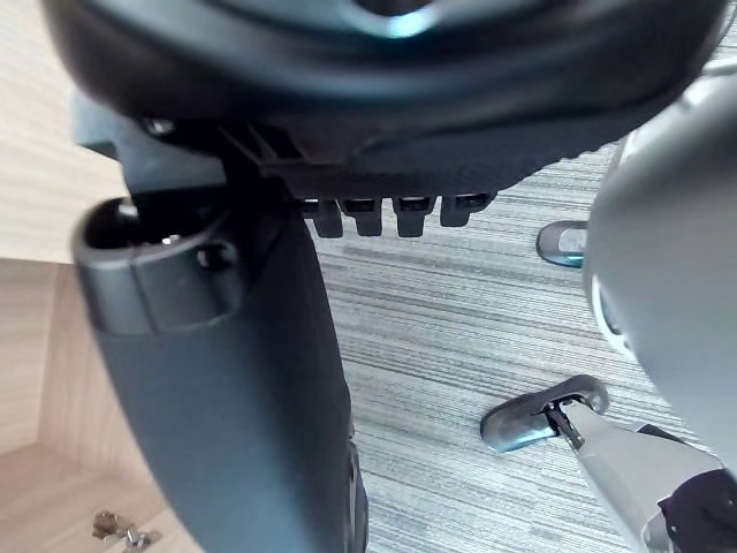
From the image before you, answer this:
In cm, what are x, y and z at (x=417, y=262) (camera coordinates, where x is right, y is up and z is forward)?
(7.5, 3.6, 61.3)

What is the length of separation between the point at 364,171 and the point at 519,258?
0.560 m

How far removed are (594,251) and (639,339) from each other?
0.128 ft

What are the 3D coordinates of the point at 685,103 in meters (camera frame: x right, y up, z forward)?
(0.092, 0.053, 0.101)

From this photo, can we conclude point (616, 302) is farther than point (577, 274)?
No

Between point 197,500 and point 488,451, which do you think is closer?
point 197,500

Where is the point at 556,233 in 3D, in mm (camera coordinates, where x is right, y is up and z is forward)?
(289, 78, 551)

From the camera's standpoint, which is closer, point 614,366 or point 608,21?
point 608,21

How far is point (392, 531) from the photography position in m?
0.613

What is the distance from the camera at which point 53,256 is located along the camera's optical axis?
0.361 metres

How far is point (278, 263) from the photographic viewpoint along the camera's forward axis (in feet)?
0.192

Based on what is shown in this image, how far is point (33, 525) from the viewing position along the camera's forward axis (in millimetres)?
505

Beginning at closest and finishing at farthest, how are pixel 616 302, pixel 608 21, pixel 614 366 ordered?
pixel 608 21, pixel 616 302, pixel 614 366

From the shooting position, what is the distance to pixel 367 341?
0.633m

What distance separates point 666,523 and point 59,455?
951mm

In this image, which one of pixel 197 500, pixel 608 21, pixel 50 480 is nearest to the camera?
pixel 608 21

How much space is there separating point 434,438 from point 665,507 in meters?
0.412

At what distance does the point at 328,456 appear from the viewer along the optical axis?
71mm

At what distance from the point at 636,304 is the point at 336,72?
0.131 metres

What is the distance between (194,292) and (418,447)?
0.634 m

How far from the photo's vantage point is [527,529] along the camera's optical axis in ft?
1.837

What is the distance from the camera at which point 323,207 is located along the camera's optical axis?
0.356 feet

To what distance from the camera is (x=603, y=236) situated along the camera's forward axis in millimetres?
136
